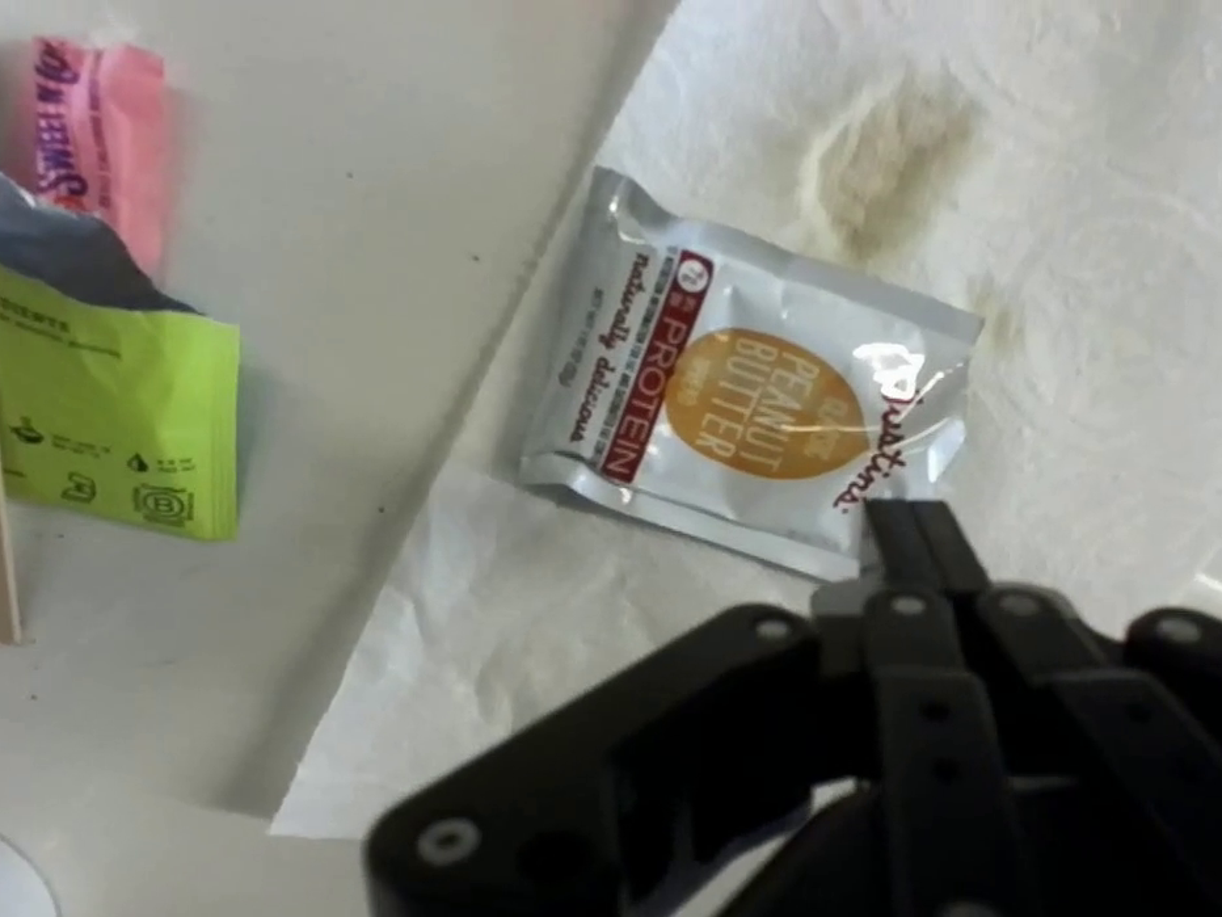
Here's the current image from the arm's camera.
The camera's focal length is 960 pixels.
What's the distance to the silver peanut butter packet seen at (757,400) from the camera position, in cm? Maybe 21.5 cm.
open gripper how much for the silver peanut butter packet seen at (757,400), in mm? Probably around 68 mm.
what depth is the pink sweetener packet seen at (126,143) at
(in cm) 19.1 cm from the camera.
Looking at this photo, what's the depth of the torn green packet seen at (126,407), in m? The torn green packet seen at (126,407) sits about 0.191 m away.
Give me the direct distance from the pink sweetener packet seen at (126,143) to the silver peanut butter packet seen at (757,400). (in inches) That's roughly 5.4 in.
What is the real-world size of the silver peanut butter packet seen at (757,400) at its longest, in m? 0.096 m or so.
